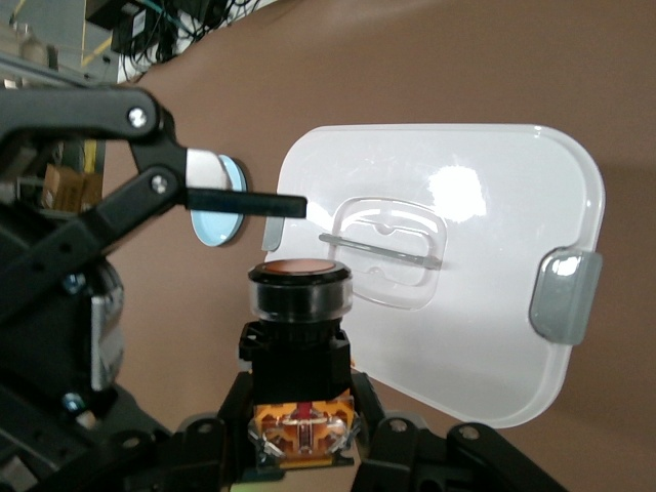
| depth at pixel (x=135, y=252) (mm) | 1016 |
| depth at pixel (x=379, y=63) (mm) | 568 |
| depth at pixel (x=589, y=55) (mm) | 399 |
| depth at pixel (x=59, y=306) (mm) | 134 |
